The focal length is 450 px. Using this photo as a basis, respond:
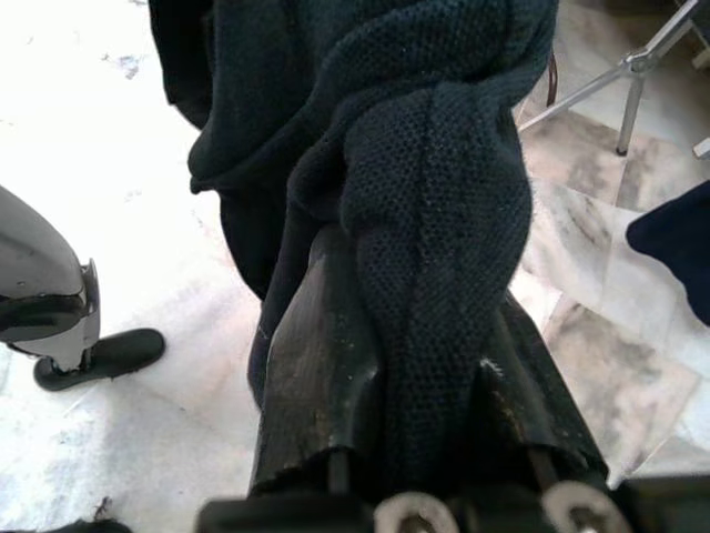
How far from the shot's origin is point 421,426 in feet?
0.186

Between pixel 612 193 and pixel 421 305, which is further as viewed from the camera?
pixel 612 193

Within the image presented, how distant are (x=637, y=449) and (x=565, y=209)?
529 millimetres

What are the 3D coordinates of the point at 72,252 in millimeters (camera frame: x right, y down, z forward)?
(-262, -8, 411)

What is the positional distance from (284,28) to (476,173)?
64mm

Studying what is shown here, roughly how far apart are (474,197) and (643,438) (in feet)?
3.408

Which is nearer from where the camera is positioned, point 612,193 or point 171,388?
point 171,388

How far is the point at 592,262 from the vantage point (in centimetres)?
101.4

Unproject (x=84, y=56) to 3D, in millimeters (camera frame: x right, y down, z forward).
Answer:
(-584, -443, 959)

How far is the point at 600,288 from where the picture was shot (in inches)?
38.90

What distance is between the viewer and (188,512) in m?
0.642

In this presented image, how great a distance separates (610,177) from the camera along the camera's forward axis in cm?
114.9

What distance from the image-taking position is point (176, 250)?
814 millimetres

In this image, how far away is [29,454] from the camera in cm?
62.4

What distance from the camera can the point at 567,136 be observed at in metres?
1.179

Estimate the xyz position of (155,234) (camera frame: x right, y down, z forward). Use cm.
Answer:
(-36.6, -4.9, 81.7)

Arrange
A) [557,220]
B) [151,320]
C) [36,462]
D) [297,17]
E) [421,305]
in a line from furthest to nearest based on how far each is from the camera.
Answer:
[557,220] > [151,320] > [36,462] > [297,17] > [421,305]

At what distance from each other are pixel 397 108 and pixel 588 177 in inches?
48.62

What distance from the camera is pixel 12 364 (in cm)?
66.7

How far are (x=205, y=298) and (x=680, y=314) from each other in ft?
3.371

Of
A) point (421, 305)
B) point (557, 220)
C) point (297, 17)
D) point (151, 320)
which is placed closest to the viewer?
point (421, 305)

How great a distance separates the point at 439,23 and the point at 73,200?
918 millimetres
